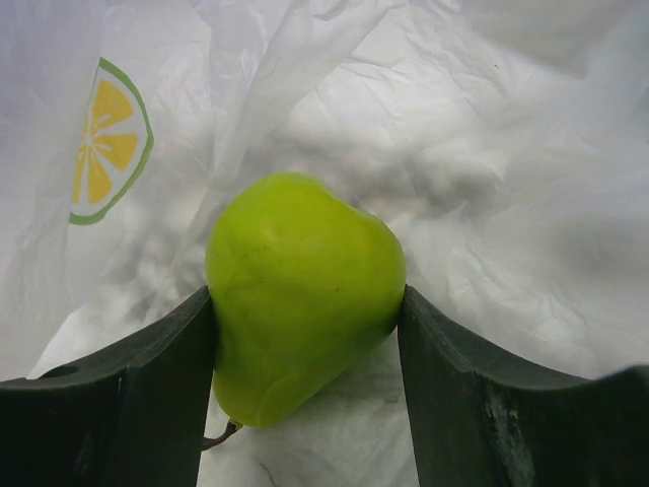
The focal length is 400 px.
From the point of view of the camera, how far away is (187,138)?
0.274m

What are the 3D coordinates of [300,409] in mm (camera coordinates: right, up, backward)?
(-11, -65, -157)

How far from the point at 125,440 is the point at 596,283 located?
170 millimetres

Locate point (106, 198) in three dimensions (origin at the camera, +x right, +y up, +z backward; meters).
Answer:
(-0.143, 0.031, -0.256)

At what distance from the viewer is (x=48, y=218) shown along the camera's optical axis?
0.850 ft

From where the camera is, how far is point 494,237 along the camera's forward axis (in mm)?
180

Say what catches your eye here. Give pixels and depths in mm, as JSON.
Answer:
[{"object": "green pear", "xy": [294, 259], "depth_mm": 119}]

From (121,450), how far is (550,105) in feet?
0.806

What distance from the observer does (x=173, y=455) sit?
9.4 cm

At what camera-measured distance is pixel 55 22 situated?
0.457 m

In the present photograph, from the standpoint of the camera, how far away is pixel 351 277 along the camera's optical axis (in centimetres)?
12.2

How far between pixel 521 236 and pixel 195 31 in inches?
13.40

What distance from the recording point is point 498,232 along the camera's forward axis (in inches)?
7.12

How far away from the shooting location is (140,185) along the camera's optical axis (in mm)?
257

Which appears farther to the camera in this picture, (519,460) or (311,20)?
(311,20)

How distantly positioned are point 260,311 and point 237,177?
13.8cm

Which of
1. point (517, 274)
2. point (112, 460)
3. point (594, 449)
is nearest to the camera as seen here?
point (594, 449)

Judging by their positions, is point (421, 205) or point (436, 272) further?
point (421, 205)
